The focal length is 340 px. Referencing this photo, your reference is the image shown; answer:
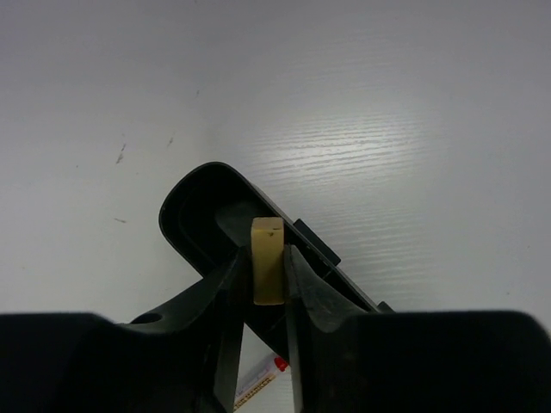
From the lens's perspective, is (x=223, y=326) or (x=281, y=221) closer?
(x=223, y=326)

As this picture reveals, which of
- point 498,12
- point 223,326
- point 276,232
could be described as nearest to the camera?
point 223,326

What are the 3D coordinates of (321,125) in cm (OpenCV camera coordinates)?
(3.5, -6.6, 26.7)

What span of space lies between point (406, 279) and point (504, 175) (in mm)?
109

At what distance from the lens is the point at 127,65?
27.8 cm

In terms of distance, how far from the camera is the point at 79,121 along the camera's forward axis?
0.279 meters

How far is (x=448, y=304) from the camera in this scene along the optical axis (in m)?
0.257

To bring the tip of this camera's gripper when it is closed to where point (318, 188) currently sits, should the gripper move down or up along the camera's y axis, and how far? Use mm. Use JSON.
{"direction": "up", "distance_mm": 35}

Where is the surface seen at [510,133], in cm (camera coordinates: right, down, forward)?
(17.9, -5.8, 25.8)

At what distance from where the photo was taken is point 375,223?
26.2cm

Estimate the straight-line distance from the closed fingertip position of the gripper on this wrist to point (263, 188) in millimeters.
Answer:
125

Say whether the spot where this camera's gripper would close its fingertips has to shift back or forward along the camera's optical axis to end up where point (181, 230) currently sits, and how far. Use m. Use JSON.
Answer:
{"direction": "forward", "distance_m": 0.036}

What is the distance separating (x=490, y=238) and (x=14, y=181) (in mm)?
386

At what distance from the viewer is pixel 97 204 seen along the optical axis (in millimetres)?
276

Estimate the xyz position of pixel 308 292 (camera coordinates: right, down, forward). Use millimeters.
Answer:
(9, 23, 92)

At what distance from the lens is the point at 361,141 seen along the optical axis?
0.265 meters

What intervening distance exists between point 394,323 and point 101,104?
12.10 inches

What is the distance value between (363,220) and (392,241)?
0.027 meters

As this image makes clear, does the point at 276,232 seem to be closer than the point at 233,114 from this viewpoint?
Yes

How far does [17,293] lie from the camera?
278 mm

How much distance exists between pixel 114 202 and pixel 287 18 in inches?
8.03

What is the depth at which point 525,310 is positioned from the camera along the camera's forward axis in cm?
25.4

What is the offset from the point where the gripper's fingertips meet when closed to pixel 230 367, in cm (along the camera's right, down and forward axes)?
(-1.1, 3.5, -3.3)

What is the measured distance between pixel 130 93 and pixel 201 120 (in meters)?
0.064

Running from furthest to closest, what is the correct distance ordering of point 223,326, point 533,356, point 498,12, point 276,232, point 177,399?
point 498,12, point 276,232, point 223,326, point 177,399, point 533,356

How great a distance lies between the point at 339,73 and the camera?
0.267 meters

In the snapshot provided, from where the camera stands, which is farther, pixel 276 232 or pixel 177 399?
pixel 276 232
